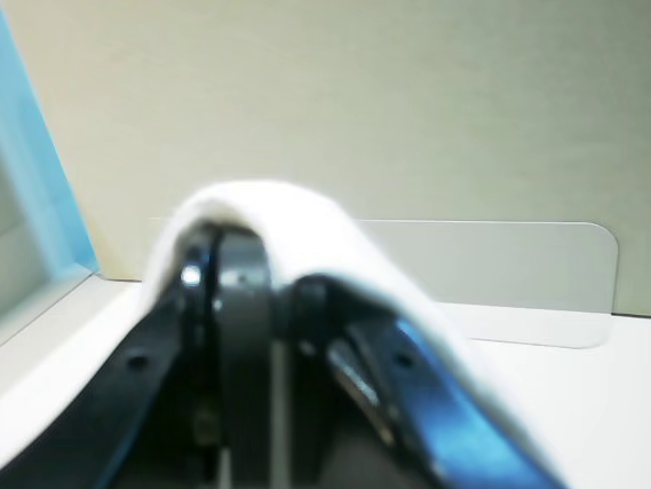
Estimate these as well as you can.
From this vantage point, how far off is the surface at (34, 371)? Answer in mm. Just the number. 676
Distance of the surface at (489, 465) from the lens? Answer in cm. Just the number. 6.5
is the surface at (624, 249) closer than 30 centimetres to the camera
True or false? False
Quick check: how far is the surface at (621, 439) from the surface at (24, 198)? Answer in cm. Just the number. 72.7
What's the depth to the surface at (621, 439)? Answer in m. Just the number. 0.493
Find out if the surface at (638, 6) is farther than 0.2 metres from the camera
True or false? True
